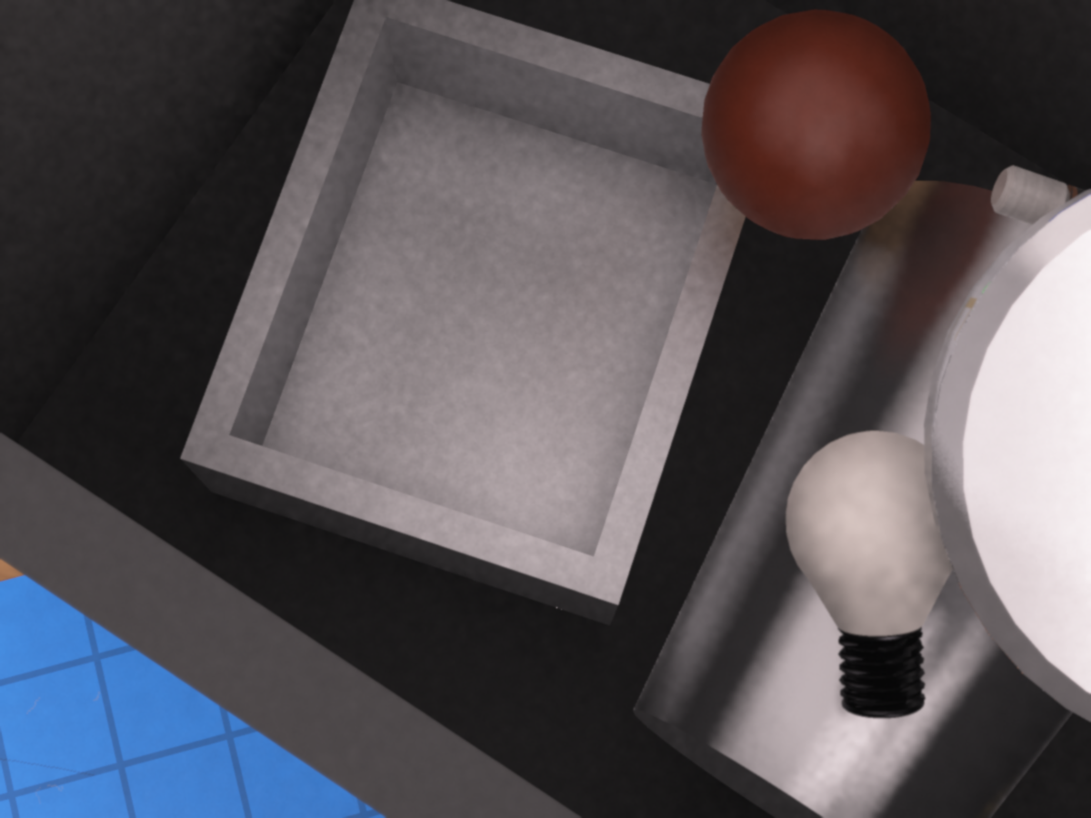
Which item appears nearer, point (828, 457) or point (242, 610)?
point (242, 610)

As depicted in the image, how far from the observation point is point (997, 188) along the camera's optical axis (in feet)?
1.096

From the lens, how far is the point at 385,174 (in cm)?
43.1

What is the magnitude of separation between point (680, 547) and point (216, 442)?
3.94 inches

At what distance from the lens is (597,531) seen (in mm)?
415

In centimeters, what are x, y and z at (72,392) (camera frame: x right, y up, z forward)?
(-10.0, 0.4, 42.3)

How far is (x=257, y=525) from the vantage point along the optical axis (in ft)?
1.370

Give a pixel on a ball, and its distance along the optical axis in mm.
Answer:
[815, 124], 332 mm

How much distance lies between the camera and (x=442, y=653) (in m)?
0.413

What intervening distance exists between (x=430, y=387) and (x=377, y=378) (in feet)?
0.037

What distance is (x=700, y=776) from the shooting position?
1.338ft

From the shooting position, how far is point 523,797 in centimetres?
24.3

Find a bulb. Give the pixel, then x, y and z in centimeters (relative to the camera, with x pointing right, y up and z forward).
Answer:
(871,563), at (5.0, -2.4, 31.0)

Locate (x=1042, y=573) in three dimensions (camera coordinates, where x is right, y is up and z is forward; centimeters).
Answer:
(6.9, -2.3, 27.8)

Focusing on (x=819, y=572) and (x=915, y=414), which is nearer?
(x=819, y=572)

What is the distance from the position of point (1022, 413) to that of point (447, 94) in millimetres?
191

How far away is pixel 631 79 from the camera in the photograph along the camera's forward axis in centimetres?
39.8

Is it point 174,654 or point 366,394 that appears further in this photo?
point 366,394

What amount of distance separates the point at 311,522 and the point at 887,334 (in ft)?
0.423
